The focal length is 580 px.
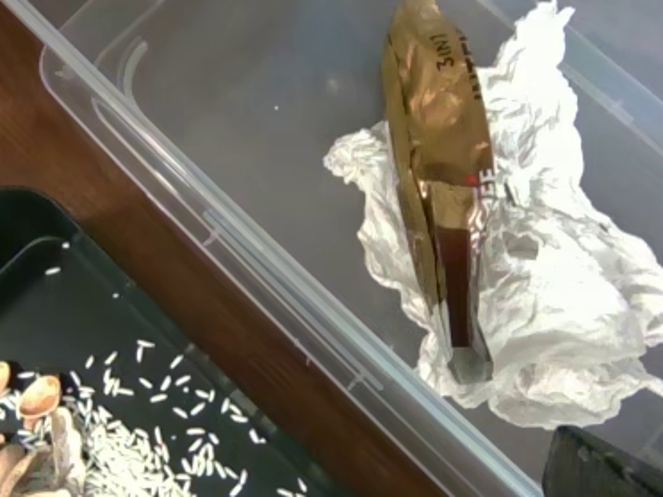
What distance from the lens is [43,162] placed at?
252mm

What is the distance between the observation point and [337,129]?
267mm

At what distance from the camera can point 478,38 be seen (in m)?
0.285

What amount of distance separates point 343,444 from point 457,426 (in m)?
0.104

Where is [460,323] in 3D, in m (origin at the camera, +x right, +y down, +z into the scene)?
(0.044, 0.026, 0.206)

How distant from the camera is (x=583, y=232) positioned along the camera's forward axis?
0.249 metres

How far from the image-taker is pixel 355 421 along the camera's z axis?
0.241 metres

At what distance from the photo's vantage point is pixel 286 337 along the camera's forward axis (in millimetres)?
245

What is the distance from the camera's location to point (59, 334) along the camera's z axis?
0.233 meters

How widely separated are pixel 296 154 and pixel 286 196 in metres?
0.021

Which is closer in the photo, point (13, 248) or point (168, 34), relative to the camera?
point (13, 248)

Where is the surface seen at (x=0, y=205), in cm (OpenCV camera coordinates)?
(-12.7, -1.7, 21.0)

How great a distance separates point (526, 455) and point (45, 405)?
0.641ft

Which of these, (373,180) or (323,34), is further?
(323,34)

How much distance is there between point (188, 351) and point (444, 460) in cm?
11.3

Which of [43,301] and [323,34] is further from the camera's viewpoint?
[323,34]

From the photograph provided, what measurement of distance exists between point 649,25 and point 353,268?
18.7 centimetres

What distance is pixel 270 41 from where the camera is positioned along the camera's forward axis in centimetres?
27.4

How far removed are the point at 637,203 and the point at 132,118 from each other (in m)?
0.222

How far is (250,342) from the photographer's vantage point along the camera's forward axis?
0.243 m

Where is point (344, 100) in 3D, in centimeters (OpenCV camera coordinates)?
(0.5, -6.8, 27.0)
